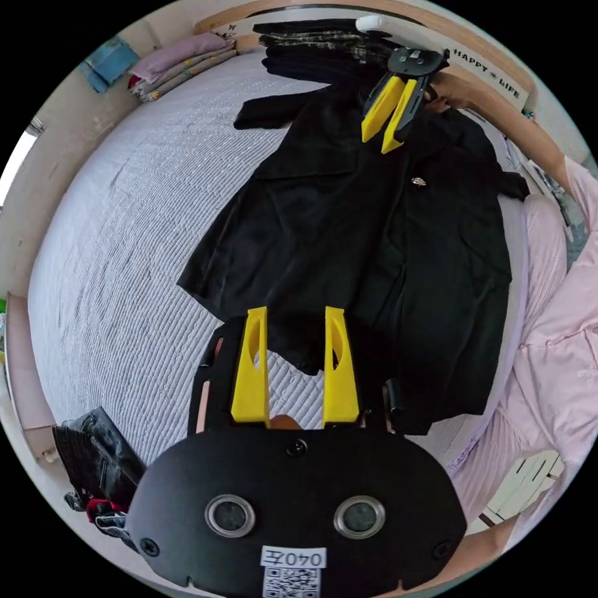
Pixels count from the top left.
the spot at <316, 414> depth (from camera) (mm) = 182
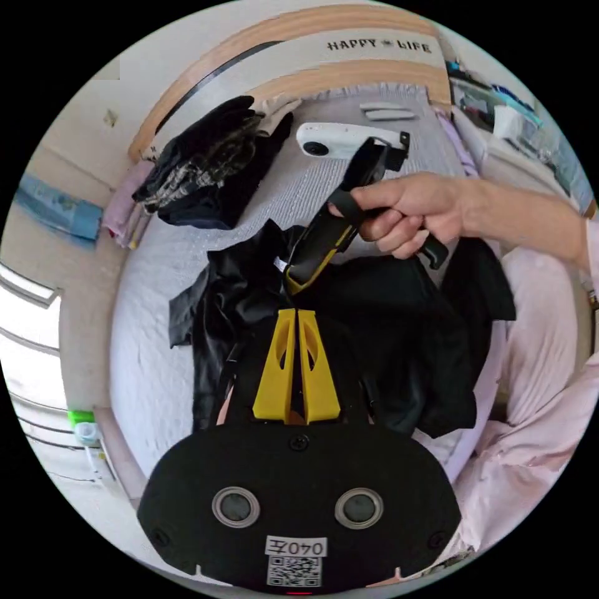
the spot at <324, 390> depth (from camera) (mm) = 69
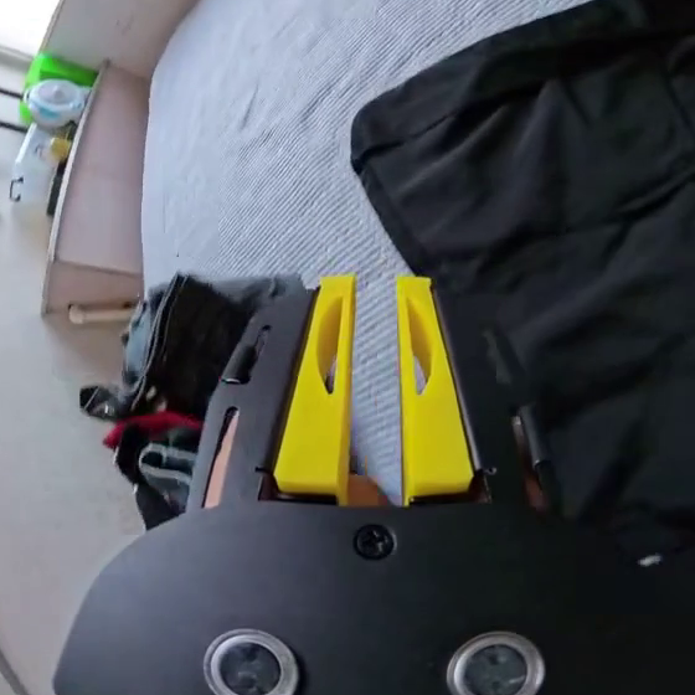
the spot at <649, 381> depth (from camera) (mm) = 192
